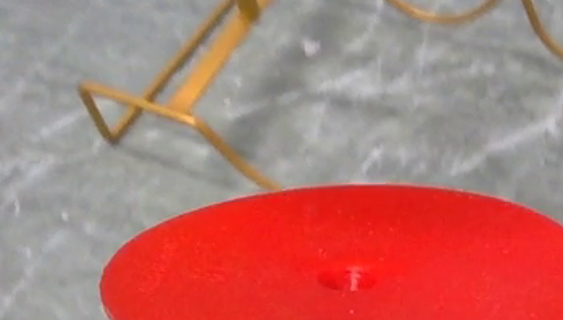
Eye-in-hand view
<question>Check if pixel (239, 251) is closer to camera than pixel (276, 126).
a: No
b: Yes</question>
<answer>b: Yes</answer>
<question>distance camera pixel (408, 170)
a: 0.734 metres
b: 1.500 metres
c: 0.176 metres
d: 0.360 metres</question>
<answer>d: 0.360 metres</answer>
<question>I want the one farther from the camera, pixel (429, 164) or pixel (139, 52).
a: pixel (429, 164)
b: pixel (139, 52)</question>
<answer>b: pixel (139, 52)</answer>
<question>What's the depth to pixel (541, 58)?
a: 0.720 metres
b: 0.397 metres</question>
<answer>b: 0.397 metres</answer>
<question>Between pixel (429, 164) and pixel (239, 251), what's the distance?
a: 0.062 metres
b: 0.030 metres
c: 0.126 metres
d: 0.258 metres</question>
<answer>d: 0.258 metres</answer>
